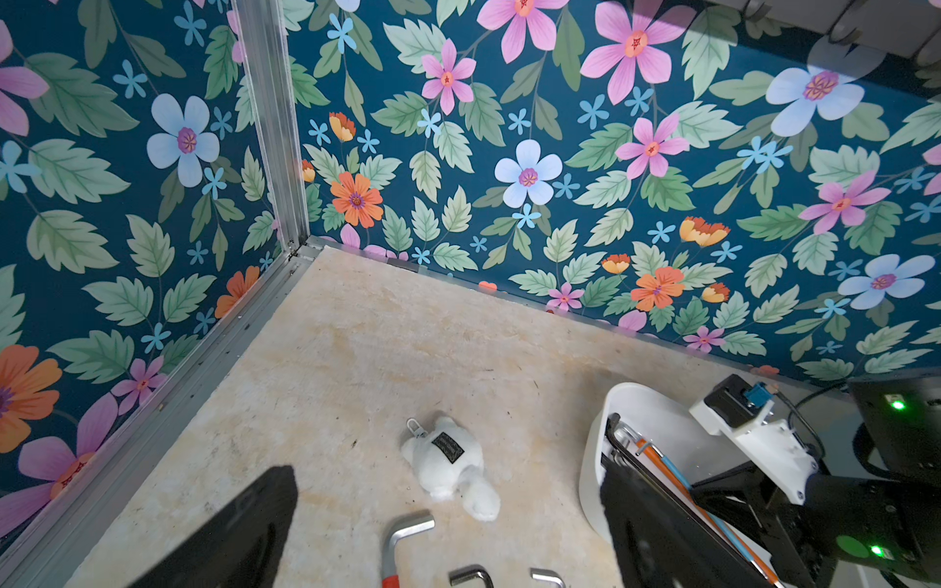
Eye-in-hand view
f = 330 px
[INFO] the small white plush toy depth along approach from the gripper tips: 156 millimeters
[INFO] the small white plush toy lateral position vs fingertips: left 13 millimeters
